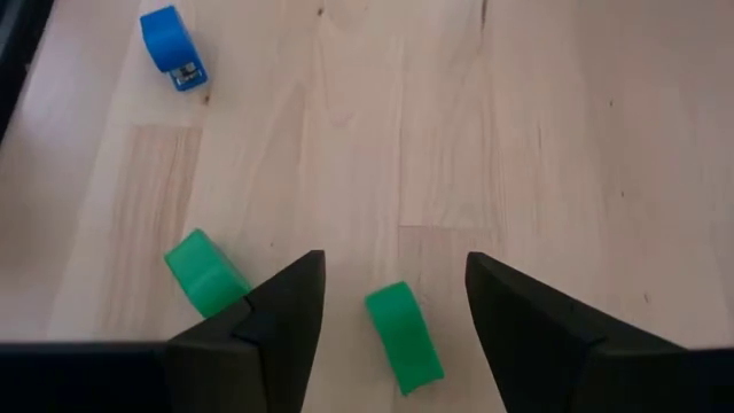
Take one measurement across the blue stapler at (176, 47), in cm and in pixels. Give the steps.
Real span ≈ 1.9 cm
Opposite edges: (153, 59), (191, 40)
Span in the image = sqrt((191 - 153)^2 + (59 - 40)^2) = 42 px
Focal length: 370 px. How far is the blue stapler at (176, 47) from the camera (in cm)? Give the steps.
Distance = focal length * real span / span in the image = 370 * 1.9 / 42 = 16.7 cm
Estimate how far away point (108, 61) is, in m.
0.186
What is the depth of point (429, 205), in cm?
16.6
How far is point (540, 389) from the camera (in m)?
0.069
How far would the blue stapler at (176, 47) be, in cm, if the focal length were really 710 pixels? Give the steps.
Distance = focal length * real span / span in the image = 710 * 1.9 / 42 = 32.1 cm
